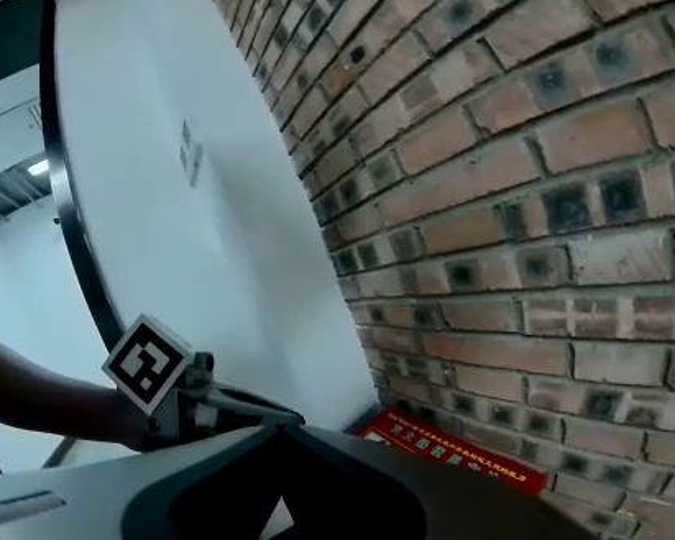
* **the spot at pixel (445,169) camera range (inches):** 13
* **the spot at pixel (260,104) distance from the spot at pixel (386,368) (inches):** 27
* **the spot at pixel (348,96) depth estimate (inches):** 15
